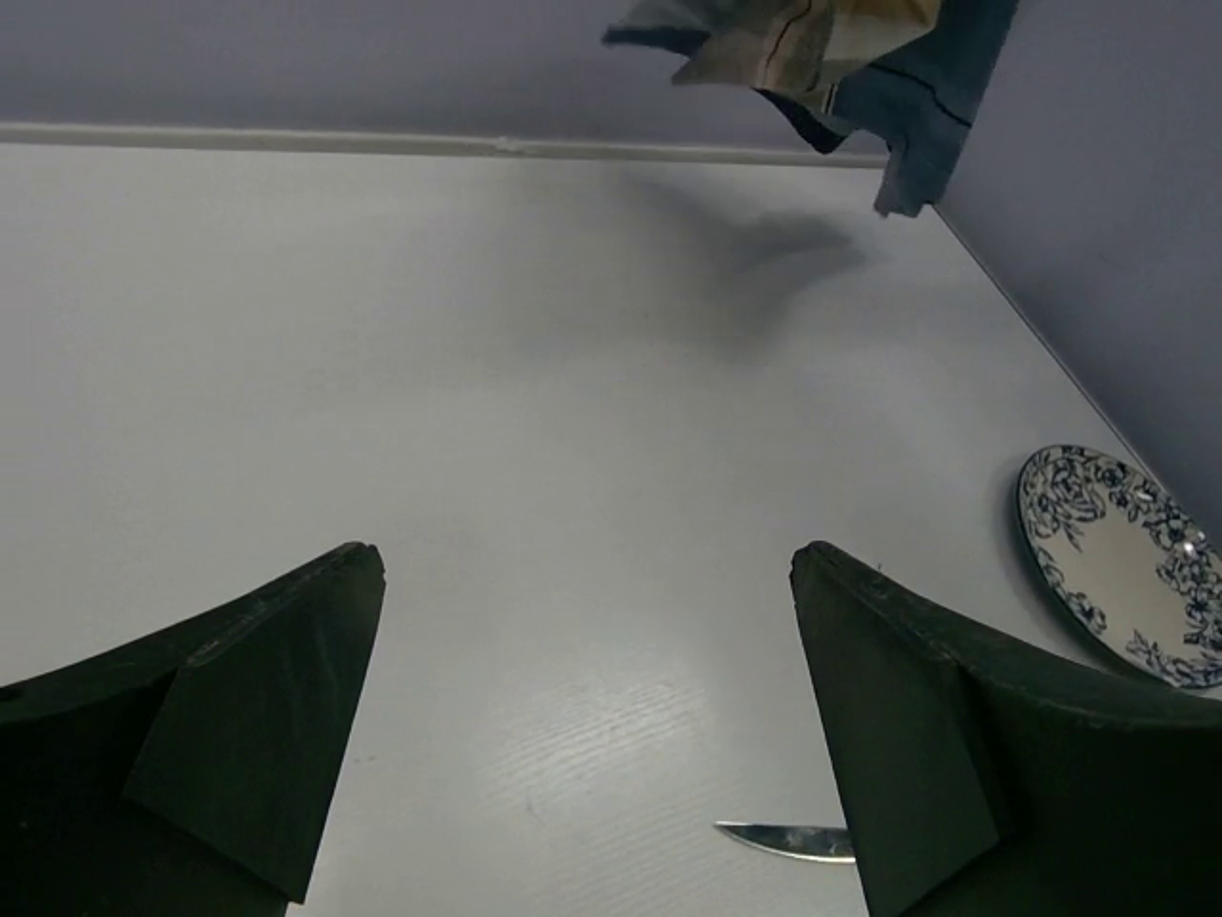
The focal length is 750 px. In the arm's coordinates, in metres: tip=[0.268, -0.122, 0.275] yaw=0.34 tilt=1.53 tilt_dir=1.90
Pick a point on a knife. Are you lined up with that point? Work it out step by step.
Knife: pixel (825, 845)
Spot straight below the gripper: (434, 819)
Offset right in the image ≈ 0.214 m
Offset up in the image ≈ 0.001 m
Image right, in the arm's axes = (cos(yaw), sin(yaw)) = (cos(0.34), sin(0.34)) = (0.943, 0.333)
Image up, in the arm's axes = (-sin(yaw), cos(yaw)) = (-0.333, 0.943)
Move = offset right × image right + offset up × image up = 0.214 × (0.943, 0.333) + 0.001 × (-0.333, 0.943) = (0.201, 0.072) m
Target = tip + move = (0.268, -0.122) + (0.201, 0.072) = (0.469, -0.050) m
Length of the move = √(0.201² + 0.072²) = 0.214 m
Lined up (within 0.02 m)? 0.214 ≥ 0.02, so no
